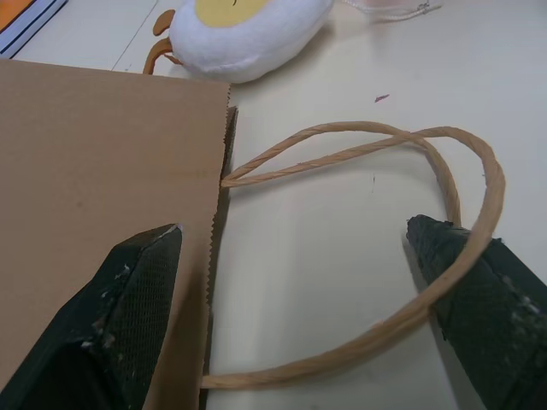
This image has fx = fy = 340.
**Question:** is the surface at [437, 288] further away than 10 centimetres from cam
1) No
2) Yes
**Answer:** 1)

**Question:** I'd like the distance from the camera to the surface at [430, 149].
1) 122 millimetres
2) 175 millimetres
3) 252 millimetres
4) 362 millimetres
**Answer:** 1)

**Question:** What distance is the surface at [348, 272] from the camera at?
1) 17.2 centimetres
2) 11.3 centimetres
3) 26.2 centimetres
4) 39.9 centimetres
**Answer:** 2)

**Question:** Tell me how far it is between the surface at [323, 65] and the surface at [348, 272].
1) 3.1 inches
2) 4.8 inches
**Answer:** 2)

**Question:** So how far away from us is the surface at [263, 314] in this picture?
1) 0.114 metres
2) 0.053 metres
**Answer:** 1)

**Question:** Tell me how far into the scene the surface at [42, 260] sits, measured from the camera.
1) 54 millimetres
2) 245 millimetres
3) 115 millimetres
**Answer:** 3)

